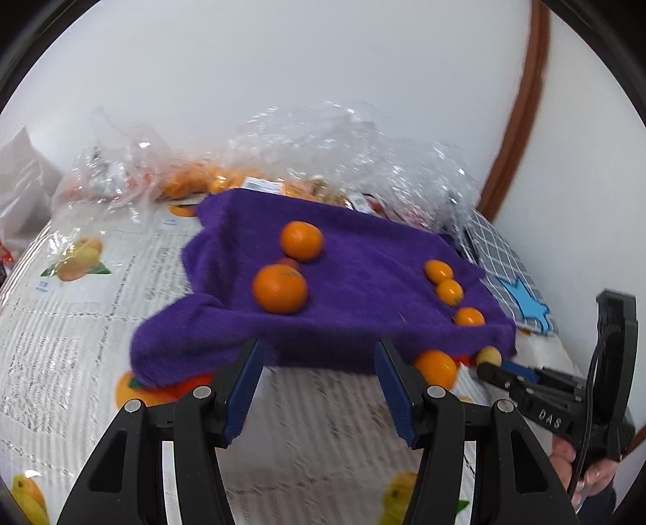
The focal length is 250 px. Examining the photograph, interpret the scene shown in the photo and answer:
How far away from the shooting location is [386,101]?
15.54 inches

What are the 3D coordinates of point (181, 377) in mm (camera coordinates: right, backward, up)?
(-84, -126, -59)

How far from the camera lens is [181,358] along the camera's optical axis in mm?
126

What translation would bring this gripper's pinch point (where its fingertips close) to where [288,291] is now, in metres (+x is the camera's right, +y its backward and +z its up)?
(-0.022, -0.049, 0.026)

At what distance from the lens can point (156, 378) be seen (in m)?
0.116

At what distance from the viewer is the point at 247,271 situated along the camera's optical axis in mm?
222

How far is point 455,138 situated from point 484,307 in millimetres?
469

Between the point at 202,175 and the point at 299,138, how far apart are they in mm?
169

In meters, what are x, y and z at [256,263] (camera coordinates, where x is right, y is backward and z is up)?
(-0.061, -0.236, 0.016)

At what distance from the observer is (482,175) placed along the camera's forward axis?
1.891ft

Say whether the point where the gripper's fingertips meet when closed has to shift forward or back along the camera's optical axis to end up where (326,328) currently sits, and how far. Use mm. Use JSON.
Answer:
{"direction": "forward", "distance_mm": 25}

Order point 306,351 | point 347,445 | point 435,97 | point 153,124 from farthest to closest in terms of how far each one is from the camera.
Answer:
1. point 435,97
2. point 153,124
3. point 306,351
4. point 347,445

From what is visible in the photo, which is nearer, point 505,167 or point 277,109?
point 277,109

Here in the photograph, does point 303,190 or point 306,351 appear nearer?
point 306,351

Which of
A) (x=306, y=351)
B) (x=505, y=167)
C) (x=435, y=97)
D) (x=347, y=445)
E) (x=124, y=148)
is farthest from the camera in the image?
(x=505, y=167)

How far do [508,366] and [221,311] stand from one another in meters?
0.257

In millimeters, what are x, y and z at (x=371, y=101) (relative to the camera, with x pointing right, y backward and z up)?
(102, -389, 350)

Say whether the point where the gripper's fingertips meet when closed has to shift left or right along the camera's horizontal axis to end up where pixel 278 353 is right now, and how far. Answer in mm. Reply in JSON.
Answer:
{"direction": "left", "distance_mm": 26}

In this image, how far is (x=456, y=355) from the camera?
0.215m

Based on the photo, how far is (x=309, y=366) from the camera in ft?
0.550

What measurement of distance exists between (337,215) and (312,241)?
10.2cm

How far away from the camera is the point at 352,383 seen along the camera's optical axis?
0.555 feet

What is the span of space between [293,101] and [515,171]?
0.650m

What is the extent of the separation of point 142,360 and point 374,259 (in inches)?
10.71

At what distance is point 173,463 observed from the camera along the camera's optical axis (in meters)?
0.087

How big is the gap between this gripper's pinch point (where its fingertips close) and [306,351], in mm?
33
